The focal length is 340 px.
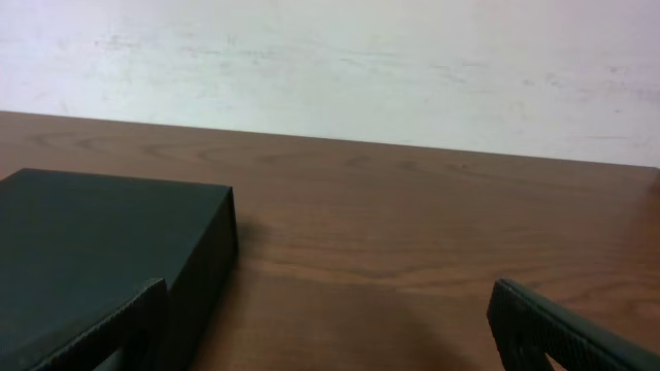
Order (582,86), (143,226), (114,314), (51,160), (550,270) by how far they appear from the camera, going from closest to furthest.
(114,314) → (143,226) → (550,270) → (51,160) → (582,86)

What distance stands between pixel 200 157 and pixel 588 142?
653 millimetres

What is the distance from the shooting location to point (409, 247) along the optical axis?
375 millimetres

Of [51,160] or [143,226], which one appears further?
[51,160]

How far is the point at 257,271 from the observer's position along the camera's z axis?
0.331m

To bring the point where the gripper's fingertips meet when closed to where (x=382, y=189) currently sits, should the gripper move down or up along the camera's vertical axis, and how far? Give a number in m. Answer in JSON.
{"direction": "up", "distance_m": 0.028}

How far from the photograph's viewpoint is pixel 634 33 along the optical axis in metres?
0.484

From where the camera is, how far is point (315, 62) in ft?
1.769

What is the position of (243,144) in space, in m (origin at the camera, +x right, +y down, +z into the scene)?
(-0.142, -0.067, 0.572)

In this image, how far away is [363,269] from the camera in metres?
0.342

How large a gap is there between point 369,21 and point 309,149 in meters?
0.221

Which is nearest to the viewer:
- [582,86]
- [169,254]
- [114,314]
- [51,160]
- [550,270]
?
[114,314]

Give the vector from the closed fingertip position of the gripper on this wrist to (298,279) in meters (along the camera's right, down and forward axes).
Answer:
(-0.028, 0.059, 0.232)

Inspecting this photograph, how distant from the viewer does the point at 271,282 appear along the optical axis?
1.052 feet

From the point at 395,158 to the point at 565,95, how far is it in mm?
289

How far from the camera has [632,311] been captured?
0.315 m

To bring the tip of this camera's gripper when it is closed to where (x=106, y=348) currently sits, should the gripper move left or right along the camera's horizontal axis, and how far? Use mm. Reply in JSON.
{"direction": "left", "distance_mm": 45}

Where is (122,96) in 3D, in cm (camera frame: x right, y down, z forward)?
(-37.1, -15.9, 60.2)

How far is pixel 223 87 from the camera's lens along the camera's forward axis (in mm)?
574

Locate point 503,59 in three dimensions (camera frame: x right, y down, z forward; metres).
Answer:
(0.274, -0.194, 0.515)

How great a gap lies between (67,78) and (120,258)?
0.550m

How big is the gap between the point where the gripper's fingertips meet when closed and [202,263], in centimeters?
18.8

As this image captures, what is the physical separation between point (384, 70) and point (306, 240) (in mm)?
316

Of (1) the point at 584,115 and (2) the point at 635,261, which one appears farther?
(1) the point at 584,115

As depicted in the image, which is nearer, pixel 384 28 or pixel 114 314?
pixel 114 314

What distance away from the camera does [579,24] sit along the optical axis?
483 mm

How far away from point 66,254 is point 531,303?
27.1cm
